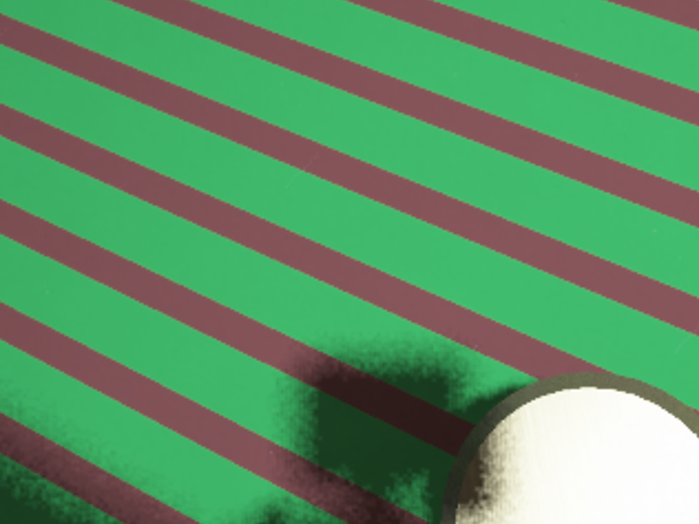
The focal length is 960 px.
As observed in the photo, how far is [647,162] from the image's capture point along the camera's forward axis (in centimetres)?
33.7

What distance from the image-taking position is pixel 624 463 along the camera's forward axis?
200 mm

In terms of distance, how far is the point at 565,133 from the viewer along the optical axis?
347mm

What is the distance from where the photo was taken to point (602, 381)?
207mm

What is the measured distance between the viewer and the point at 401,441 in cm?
33.6

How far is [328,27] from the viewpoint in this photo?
0.38 m
